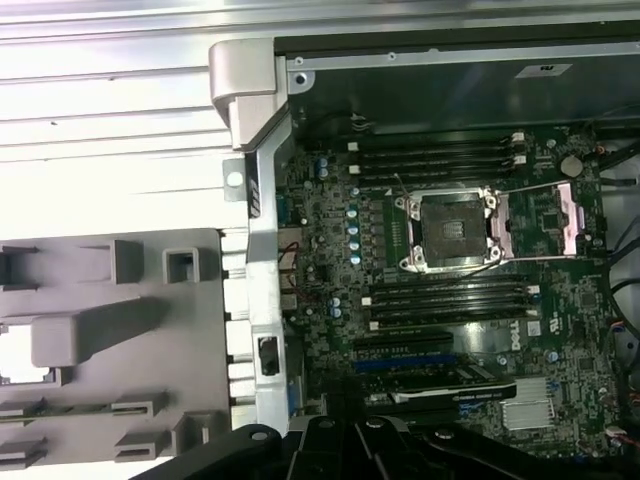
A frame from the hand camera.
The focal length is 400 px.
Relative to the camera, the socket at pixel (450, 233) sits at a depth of 14.1 inches.
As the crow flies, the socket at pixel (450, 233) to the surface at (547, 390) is 6.6 inches.
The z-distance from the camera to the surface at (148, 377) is 14.3 inches.
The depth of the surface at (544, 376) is 14.0 inches.
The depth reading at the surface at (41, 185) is 14.7 inches.
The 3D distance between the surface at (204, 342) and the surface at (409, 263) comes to 8.0 inches.
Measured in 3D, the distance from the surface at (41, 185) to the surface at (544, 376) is 19.8 inches.
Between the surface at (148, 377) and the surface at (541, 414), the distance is 14.2 inches.
